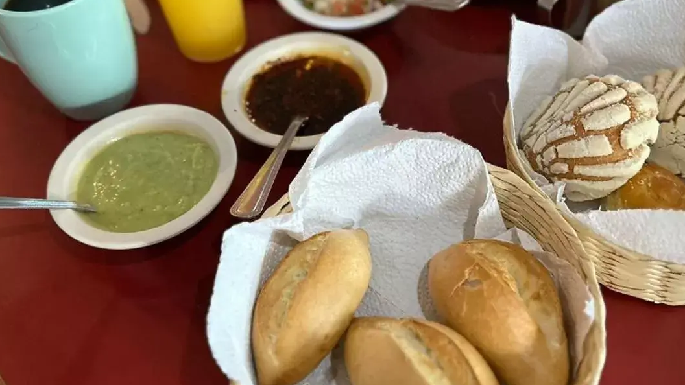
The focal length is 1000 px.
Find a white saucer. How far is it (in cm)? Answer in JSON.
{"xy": [119, 130], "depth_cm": 64.3}
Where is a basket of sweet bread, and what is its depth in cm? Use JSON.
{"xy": [675, 149], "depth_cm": 60.6}
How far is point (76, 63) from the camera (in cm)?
64.4
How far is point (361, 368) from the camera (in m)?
0.507
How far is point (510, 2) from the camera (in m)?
0.772
